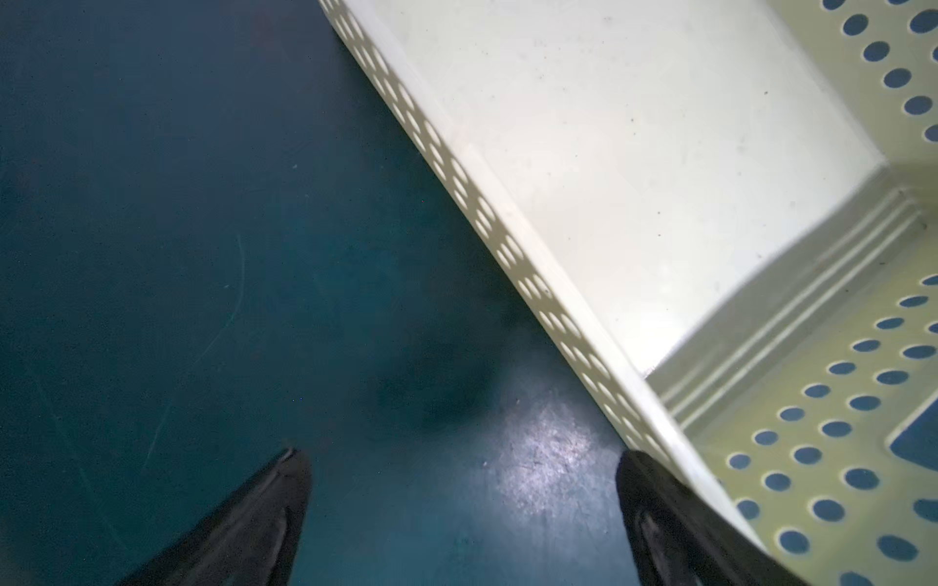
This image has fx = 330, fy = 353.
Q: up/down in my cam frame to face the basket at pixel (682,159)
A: up
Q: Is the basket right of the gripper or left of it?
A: right
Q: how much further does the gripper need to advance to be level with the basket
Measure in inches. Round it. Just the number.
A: 4
